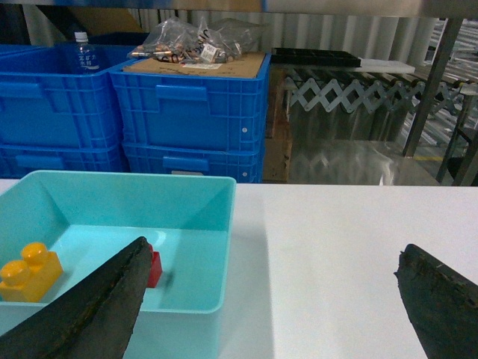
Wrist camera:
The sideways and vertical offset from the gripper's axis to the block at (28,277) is 10.1 inches left and 7.6 inches down.
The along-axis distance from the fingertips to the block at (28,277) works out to 6.5 inches.
